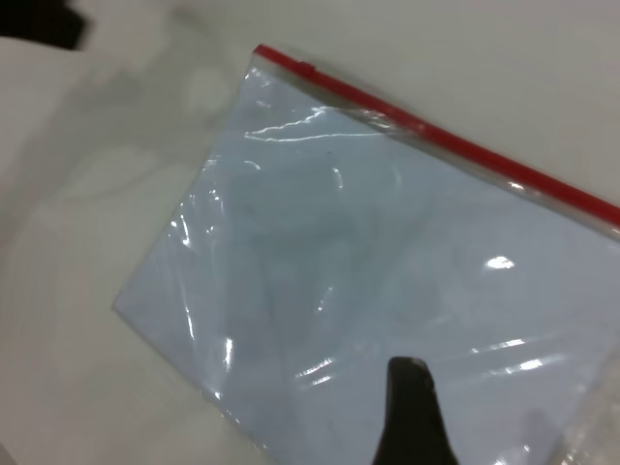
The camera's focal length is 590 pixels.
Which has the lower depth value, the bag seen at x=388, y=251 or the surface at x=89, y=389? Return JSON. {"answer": "bag seen at x=388, y=251"}
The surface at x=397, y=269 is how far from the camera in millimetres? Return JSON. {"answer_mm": 360}
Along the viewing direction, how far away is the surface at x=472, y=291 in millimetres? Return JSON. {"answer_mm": 339}
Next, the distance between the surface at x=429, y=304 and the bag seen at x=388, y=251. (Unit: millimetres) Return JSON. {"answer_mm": 42}
